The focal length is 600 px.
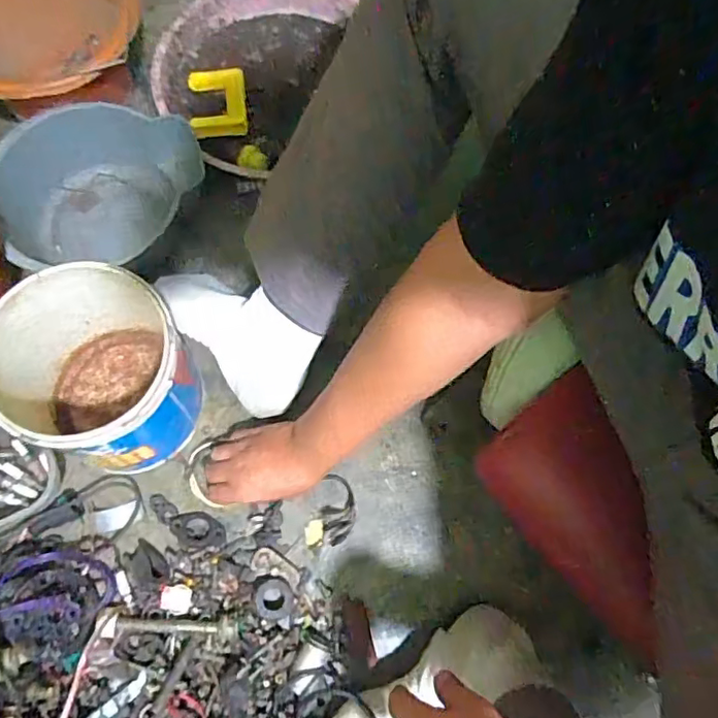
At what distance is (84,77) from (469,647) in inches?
28.78

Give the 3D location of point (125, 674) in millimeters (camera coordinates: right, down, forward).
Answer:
(-248, 333, 602)

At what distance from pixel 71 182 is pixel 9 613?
0.53 metres

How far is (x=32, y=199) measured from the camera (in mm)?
785

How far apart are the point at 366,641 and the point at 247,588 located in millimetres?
144

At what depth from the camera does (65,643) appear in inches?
23.54

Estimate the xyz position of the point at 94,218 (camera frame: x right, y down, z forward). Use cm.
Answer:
(-35.4, -18.3, 78.4)

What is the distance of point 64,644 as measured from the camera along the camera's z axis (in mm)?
598

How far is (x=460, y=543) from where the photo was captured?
688mm

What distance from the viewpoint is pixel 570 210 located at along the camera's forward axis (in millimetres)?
340

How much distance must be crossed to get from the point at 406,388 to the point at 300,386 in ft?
0.73

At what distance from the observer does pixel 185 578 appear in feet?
2.13

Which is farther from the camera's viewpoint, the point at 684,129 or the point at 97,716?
the point at 97,716

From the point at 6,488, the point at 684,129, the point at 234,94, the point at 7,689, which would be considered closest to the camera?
the point at 684,129

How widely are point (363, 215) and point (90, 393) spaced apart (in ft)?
1.30

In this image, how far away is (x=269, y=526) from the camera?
68.6 cm

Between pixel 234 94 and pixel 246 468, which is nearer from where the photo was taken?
pixel 246 468

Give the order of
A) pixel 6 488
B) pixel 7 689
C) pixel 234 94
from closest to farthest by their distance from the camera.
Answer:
pixel 7 689 < pixel 6 488 < pixel 234 94

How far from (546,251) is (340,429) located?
254 millimetres

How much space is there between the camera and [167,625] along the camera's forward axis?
617 millimetres

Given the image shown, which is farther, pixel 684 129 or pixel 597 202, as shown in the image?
pixel 597 202

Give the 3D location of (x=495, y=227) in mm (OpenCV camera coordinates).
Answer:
(79, -76, 365)

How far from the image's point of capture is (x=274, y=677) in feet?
2.06
